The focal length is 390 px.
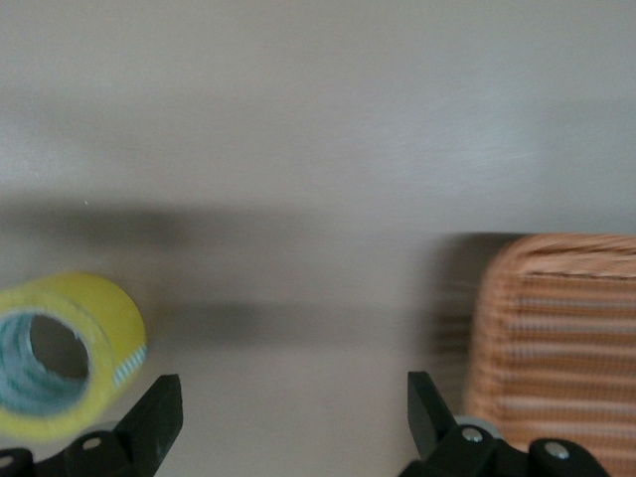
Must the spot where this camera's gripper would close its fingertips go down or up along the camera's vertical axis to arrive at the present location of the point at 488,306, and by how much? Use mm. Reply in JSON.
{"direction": "up", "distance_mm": 21}

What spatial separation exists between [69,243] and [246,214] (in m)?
0.13

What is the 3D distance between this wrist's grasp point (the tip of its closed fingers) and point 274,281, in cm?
12.3

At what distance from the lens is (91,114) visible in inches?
10.37

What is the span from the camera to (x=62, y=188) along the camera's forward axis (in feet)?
0.89

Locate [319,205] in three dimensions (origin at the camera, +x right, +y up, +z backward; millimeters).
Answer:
(-1, 25, -273)

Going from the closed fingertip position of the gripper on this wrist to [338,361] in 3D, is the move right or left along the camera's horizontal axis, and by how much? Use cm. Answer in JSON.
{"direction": "right", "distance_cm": 2.4}

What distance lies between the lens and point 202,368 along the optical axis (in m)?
0.29

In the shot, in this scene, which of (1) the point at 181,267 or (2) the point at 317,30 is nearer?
(2) the point at 317,30

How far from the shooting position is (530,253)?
0.23 meters

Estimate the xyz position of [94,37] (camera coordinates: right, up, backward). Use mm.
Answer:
(-152, 137, -257)

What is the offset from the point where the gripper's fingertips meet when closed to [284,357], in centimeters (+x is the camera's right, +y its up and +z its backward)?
(-1.6, -2.8, -12.5)

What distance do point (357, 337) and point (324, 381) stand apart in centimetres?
4.3

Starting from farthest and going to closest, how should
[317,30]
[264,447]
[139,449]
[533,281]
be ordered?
1. [264,447]
2. [533,281]
3. [317,30]
4. [139,449]

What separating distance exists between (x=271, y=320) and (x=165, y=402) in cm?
15.2

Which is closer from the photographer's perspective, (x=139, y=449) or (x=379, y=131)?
(x=139, y=449)

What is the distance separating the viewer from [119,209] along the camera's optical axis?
0.895 ft

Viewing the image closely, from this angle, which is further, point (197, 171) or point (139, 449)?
point (197, 171)

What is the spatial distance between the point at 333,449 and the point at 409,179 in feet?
0.70

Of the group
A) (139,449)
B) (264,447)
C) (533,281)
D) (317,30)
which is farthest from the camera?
(264,447)

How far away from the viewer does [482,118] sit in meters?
0.27

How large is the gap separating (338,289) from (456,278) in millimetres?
86

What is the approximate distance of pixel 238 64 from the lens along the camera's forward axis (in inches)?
10.22

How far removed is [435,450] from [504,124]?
236 mm

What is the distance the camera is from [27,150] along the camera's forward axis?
0.874 feet

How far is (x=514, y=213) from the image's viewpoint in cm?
27.3

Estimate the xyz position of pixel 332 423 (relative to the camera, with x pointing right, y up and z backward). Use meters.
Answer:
(0.009, -0.142, -0.295)
